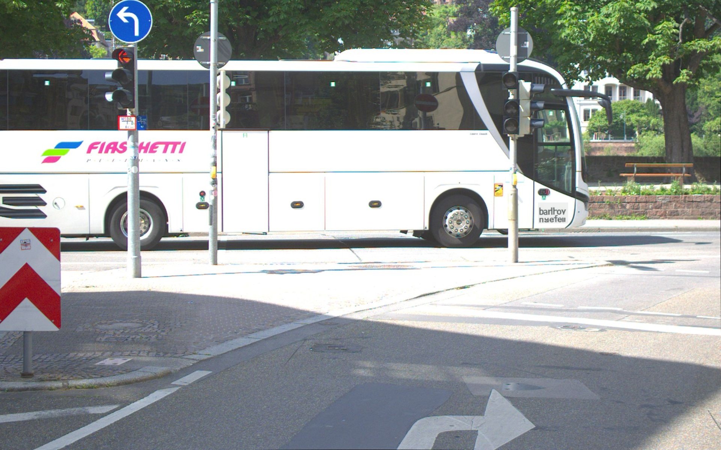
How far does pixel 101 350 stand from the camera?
36.8ft

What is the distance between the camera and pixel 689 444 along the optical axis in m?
7.77

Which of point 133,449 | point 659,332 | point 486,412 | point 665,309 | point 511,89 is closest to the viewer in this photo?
point 133,449

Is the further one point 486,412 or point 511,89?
point 511,89

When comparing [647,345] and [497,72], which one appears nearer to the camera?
[647,345]

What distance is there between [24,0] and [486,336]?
75.2 feet

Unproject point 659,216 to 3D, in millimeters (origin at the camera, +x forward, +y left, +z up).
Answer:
(34762, -8134, 116)

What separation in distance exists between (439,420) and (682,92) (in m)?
35.3

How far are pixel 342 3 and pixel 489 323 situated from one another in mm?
23262

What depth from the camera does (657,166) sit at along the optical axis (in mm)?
36951

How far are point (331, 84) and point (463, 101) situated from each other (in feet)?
8.38

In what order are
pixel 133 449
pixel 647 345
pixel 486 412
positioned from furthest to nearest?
pixel 647 345 → pixel 486 412 → pixel 133 449

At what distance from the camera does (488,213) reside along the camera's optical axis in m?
24.6

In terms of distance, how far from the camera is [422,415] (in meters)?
8.61

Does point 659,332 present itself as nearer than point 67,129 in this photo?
Yes

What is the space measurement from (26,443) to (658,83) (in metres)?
35.0

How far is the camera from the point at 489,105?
24529 millimetres

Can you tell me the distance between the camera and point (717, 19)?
39720 mm

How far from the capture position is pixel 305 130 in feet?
78.8

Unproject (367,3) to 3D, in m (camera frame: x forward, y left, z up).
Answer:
(35.50, -0.26, 5.96)

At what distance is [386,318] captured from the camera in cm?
1411

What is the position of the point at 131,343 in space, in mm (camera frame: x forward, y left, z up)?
(11406, 2006, -1086)

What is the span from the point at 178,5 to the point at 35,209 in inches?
475
